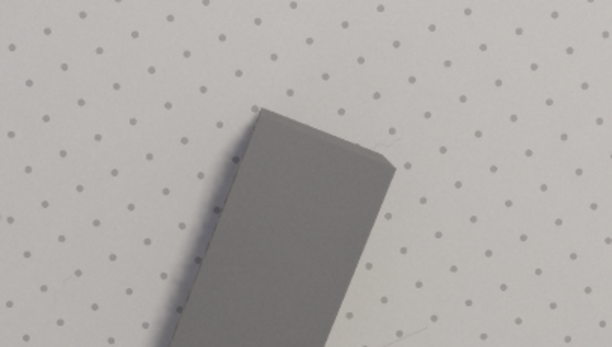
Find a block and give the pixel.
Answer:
(272,281)

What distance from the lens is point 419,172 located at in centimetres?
23.1

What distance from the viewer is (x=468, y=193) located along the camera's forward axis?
0.232 meters

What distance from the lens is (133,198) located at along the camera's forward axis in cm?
22.9

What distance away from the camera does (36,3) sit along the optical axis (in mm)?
222

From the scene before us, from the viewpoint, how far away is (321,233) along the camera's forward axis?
0.670 feet

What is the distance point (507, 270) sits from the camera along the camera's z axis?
9.24 inches
